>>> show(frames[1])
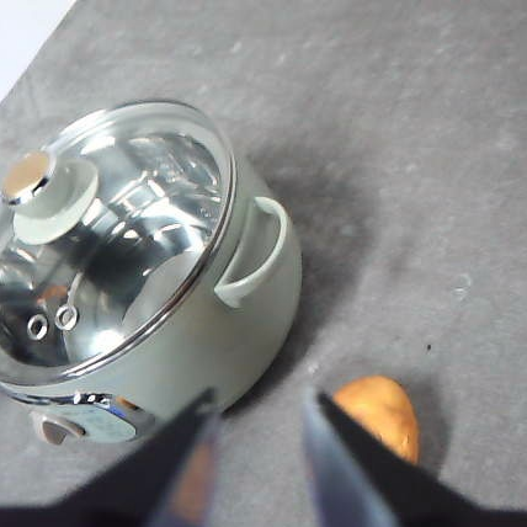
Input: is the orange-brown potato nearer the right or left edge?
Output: right
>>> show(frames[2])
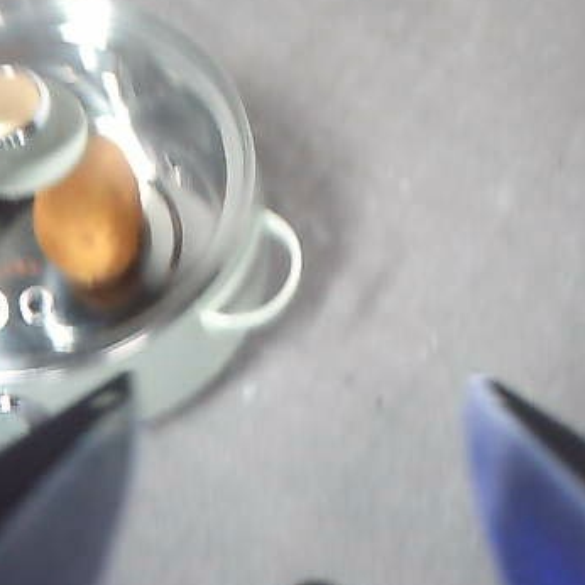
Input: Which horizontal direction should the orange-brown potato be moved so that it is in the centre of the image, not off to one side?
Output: right
